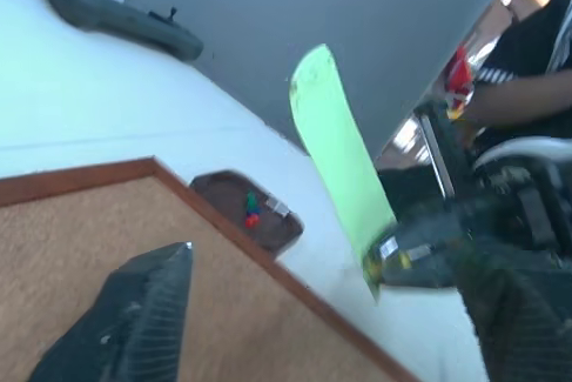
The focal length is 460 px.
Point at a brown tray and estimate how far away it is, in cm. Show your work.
Position in the image: (226, 188)
Edges: (211, 174), (291, 241)
Span in the image = sqrt((291 - 211)**2 + (241 - 174)**2) = 104 px
Actual span ~ 9.0 cm
Distance from the camera = focal length * actual span / span in the image = 460 * 9.0 / 104 = 39.8 cm
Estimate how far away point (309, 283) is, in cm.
35.6
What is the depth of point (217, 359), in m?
0.223
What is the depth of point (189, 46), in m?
0.735
